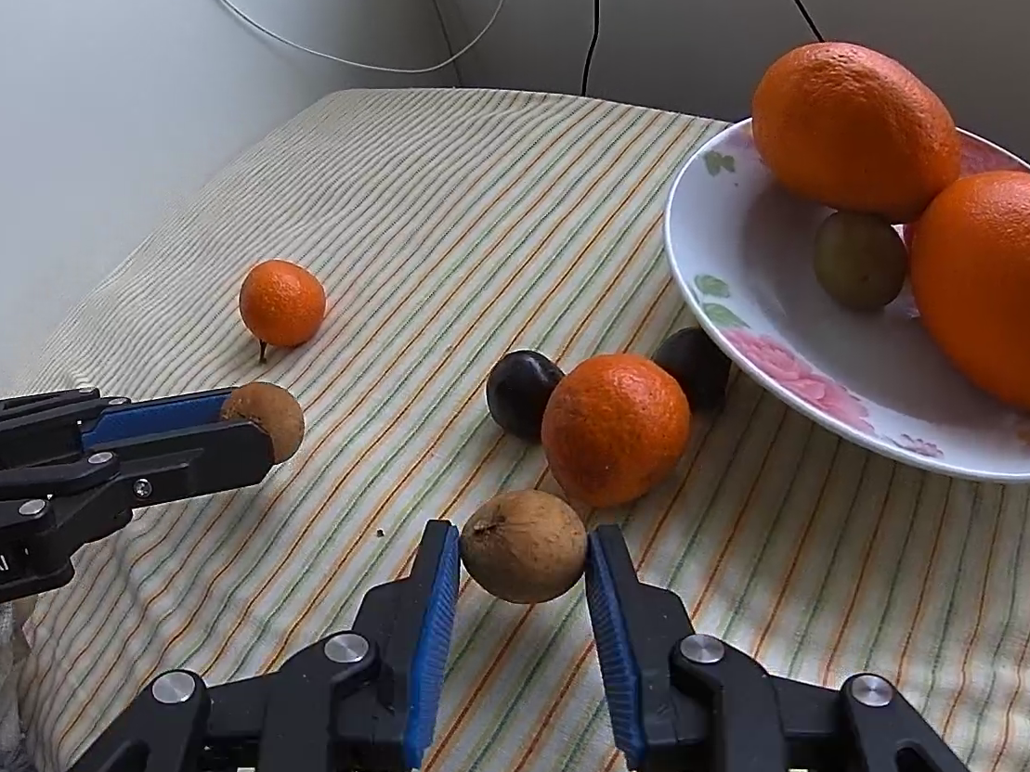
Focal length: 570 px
how far the kiwi at (523, 545) from the flowered white plate at (869, 377)
Use inches. 4.5
What width must the gripper clear to close on the kiwi at (523, 545), in inches? 1.0
